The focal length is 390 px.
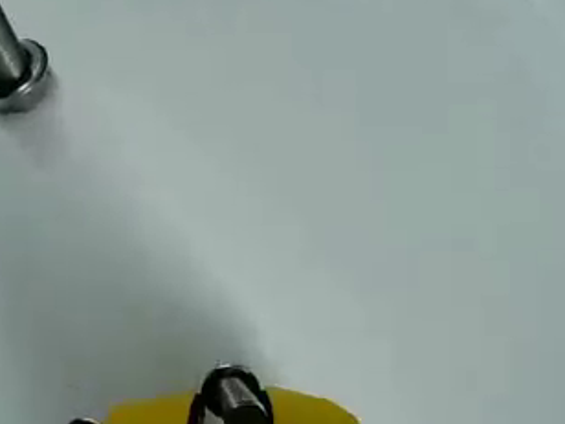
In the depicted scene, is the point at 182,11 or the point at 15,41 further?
the point at 182,11

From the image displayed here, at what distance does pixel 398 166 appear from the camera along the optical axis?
173 mm

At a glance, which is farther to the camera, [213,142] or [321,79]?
[321,79]

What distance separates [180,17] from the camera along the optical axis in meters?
0.18

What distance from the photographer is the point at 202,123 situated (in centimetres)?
16.0

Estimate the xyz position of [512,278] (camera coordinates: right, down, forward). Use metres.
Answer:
(0.117, 0.031, 0.168)

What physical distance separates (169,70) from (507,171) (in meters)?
0.18

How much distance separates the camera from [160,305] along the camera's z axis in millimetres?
133

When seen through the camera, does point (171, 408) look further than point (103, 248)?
No

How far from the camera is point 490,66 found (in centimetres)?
21.6

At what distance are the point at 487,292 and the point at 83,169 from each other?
0.19 meters

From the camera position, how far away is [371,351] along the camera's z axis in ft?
0.47

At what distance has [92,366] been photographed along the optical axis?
12.1 cm

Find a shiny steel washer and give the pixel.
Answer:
(235, 401)

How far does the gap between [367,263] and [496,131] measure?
0.12 meters

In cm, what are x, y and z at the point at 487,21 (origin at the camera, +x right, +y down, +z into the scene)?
(15.8, -13.9, 23.5)

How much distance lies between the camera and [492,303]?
0.530 ft

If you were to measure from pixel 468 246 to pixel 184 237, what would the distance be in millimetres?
127
